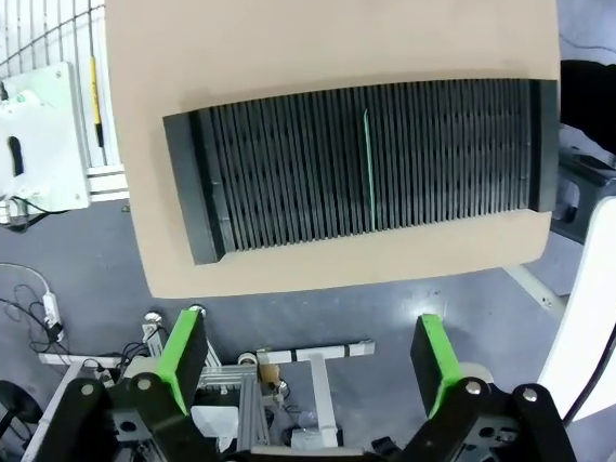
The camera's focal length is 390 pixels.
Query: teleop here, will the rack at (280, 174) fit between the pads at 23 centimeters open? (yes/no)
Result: yes
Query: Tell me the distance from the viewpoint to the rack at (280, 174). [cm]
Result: 44.3 centimeters
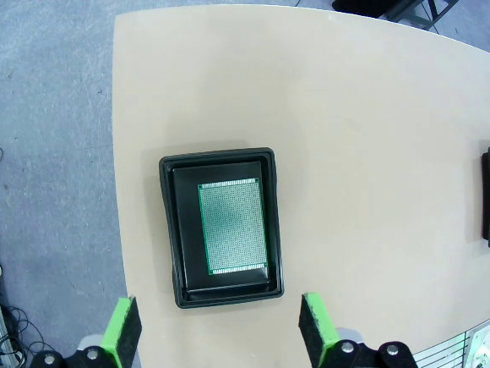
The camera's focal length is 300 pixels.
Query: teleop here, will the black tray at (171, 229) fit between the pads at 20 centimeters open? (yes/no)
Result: yes
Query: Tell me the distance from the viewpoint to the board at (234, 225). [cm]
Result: 39.4 centimeters
